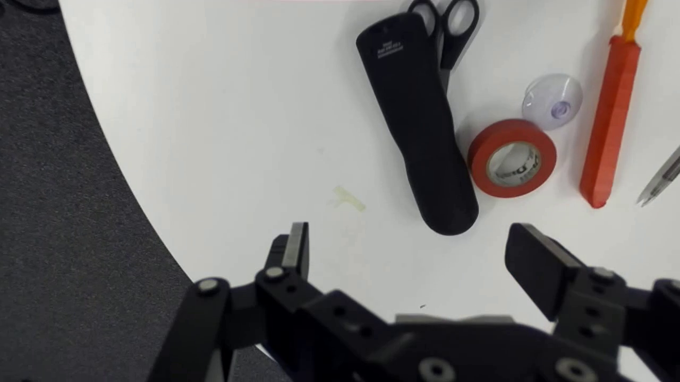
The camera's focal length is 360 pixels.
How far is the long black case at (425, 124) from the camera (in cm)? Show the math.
True size ≈ 4.7 cm
Edge pixels: (392, 137), (451, 115)
Size in pixels = √((451 - 392)² + (137 - 115)²) = 63 px
Distance = focal length × true size / size in pixels = 360 × 4.7 / 63 = 26.9 cm
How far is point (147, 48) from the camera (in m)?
0.295
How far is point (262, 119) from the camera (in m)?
0.317
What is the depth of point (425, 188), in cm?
31.1
